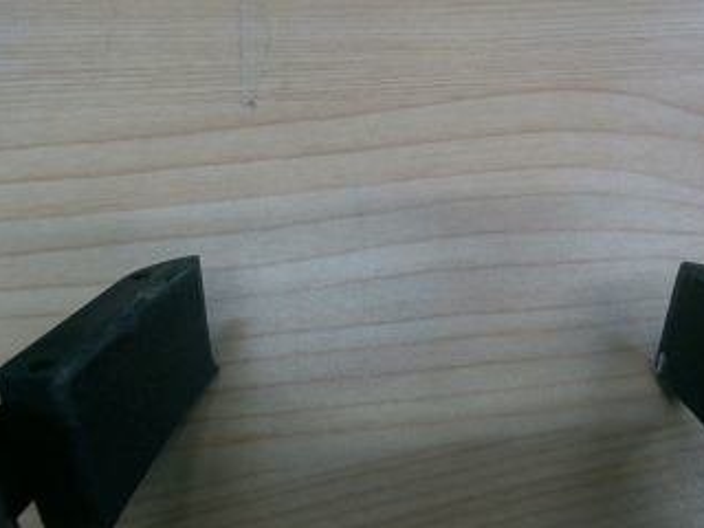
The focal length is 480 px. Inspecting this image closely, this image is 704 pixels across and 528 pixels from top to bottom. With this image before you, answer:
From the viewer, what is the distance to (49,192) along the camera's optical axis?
0.402 feet

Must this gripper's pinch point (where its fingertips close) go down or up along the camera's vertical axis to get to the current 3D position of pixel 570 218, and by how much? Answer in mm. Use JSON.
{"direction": "up", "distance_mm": 18}

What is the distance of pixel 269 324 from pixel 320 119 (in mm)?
57

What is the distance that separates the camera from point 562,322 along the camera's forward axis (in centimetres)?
10.1

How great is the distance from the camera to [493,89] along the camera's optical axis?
0.424 feet

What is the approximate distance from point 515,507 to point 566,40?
0.13 meters

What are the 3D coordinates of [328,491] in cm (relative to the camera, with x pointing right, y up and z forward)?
(-0.4, -4.3, 9.0)

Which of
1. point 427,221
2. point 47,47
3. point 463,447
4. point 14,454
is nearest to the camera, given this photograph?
point 14,454

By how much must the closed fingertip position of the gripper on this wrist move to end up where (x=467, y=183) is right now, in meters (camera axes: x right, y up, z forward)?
(0.010, 0.028, 0.004)

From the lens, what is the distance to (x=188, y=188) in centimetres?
12.1

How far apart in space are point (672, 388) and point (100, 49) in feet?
0.56

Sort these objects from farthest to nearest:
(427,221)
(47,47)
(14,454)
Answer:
(47,47) > (427,221) > (14,454)

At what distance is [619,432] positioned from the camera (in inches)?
3.57

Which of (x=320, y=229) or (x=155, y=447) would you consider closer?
(x=155, y=447)

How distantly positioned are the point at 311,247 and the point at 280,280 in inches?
0.41

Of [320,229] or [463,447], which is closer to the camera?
[463,447]

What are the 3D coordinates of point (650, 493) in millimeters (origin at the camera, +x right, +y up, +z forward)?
(57, -44, 86)

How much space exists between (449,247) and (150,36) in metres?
0.11

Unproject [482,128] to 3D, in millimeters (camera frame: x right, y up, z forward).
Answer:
(35, 36, 124)

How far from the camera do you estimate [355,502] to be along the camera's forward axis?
8.9cm

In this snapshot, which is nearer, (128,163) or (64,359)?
(64,359)

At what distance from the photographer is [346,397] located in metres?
0.10

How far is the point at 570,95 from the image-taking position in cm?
12.7

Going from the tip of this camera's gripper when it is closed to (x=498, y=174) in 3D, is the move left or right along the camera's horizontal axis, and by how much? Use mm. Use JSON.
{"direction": "right", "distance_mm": 18}

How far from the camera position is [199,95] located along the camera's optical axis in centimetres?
13.3

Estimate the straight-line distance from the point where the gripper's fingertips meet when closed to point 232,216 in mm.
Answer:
51

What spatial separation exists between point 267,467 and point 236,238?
0.05 meters
